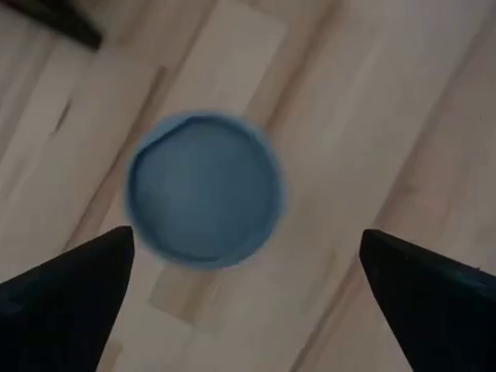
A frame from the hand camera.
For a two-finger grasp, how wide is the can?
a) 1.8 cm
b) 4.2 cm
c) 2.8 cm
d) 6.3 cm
d)
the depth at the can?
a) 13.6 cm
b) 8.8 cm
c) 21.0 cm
a)
